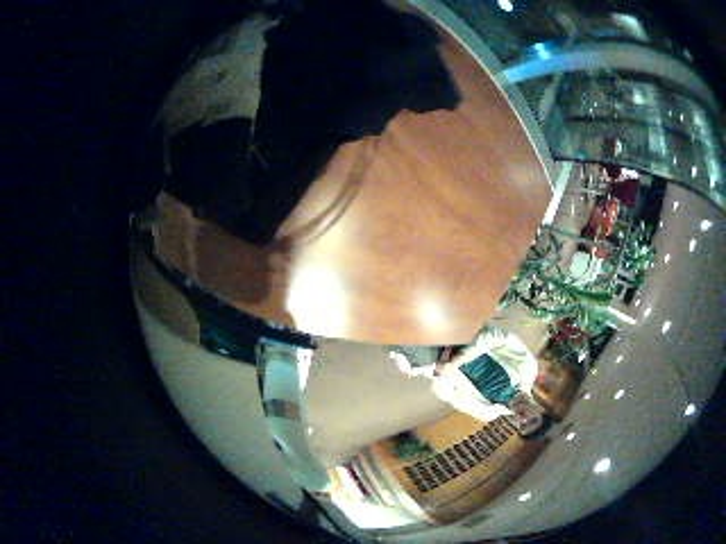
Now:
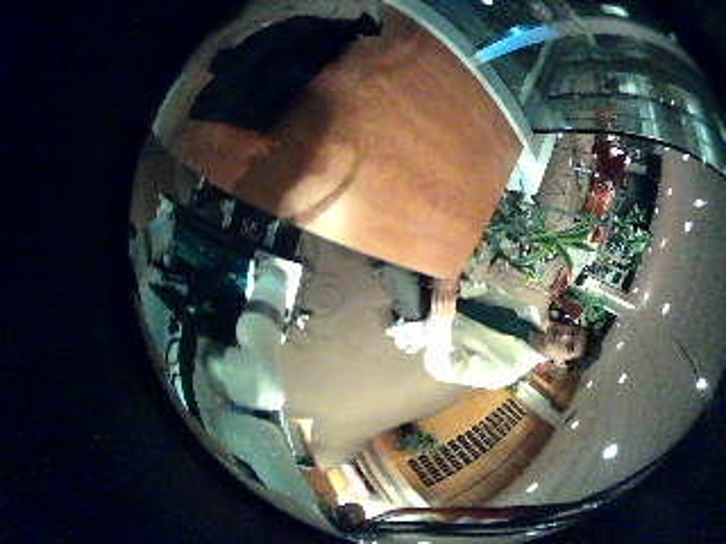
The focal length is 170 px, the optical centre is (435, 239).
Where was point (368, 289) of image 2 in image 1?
hidden
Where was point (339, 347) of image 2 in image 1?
[340, 368]
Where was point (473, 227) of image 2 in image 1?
[493, 297]
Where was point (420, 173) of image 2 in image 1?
[442, 257]
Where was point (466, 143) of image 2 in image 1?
[496, 210]
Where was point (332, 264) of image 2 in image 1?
hidden
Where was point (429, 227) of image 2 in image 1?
[447, 307]
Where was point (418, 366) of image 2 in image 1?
[418, 382]
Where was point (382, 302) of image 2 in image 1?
hidden
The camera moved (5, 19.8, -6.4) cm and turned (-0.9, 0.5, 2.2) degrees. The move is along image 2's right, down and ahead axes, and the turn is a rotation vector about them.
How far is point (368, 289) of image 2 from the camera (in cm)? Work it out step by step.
In image 1: hidden, so can't triangulate
Depth by eye ≈ 127.3 cm
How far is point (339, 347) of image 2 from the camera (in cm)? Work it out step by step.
In image 1: (340, 368)
Lens distortion: too large to triangulate
Depth by eye ≈ 124.8 cm
